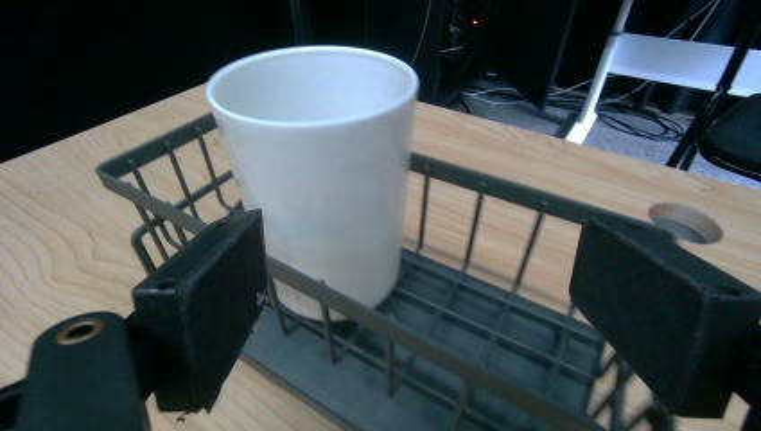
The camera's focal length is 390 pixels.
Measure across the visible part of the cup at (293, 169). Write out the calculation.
Actual span ≈ 6.1 cm
Edge pixels: (231, 163), (404, 181)
Apparent span = sqrt((404 - 231)^2 + (181 - 163)^2) = 174 px
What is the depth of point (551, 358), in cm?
17.7
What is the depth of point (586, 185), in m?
0.34
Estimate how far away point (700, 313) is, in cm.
6.1
